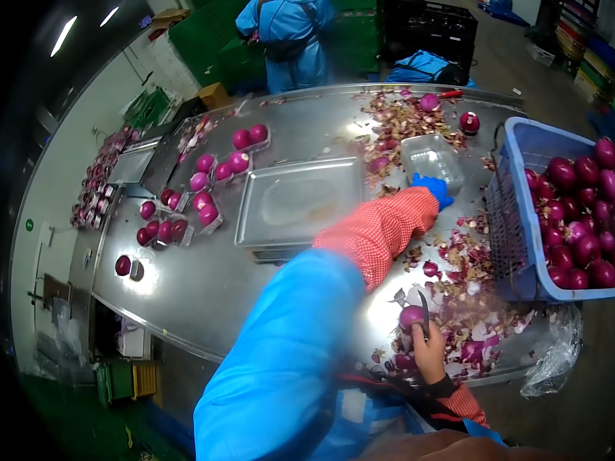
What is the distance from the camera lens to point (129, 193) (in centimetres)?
99.3

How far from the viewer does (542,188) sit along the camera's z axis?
40.3cm

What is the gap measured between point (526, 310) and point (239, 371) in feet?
2.223

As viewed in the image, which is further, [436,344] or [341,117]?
[341,117]

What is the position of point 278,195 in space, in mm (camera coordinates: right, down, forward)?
(-79, -95, 639)

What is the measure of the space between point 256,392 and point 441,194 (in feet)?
1.616

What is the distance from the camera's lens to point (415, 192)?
1.275ft

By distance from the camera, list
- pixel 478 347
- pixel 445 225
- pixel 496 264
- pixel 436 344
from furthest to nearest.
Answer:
pixel 445 225, pixel 496 264, pixel 478 347, pixel 436 344

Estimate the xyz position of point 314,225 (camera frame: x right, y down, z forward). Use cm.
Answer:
(1.7, -1.1, 57.7)

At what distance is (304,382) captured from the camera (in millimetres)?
176

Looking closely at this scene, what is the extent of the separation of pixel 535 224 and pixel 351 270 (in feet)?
1.081

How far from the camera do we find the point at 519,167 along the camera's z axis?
0.303m

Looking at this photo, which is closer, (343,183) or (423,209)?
(423,209)

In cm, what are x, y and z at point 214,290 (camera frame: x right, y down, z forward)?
(-31.2, 19.3, 71.9)

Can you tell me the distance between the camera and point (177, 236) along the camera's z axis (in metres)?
0.799

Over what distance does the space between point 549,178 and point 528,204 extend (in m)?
0.286

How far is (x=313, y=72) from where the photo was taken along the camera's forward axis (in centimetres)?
117.6

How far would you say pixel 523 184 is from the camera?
290 mm

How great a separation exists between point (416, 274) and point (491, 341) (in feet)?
0.918

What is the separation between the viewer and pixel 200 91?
199.5 cm

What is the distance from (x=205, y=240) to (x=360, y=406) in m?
0.757

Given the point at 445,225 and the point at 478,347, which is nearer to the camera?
the point at 478,347

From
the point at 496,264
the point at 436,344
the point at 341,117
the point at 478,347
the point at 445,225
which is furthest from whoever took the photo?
the point at 341,117
